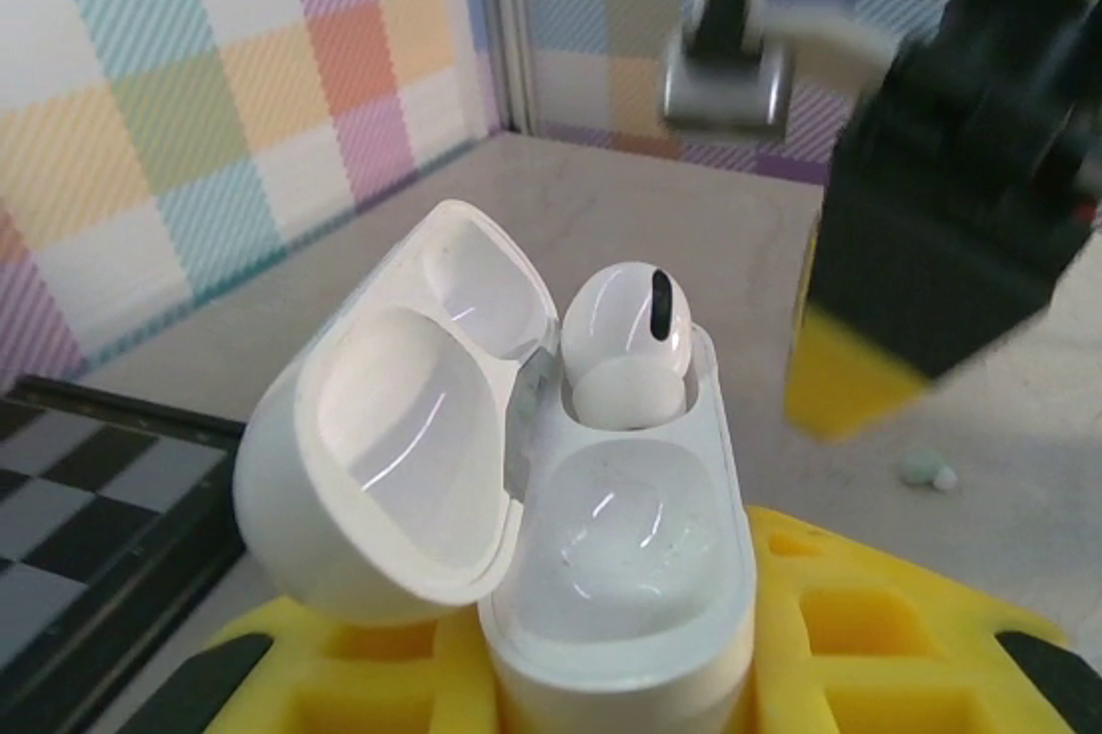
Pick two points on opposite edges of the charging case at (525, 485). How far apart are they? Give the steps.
Physical span ≈ 3.8 cm
Opposite edges: (292, 360), (753, 607)
Apparent span = √((753 - 292)² + (607 - 360)²) = 523 px
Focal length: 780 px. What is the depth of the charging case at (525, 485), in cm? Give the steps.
Distance from the camera = focal length · physical span / apparent span = 780 · 3.8 / 523 = 5.7 cm
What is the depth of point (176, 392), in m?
0.50
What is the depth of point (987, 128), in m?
0.18
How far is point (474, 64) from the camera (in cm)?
86.5
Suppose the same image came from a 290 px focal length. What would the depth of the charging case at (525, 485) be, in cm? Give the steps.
Distance from the camera = focal length · physical span / apparent span = 290 · 3.8 / 523 = 2.1 cm
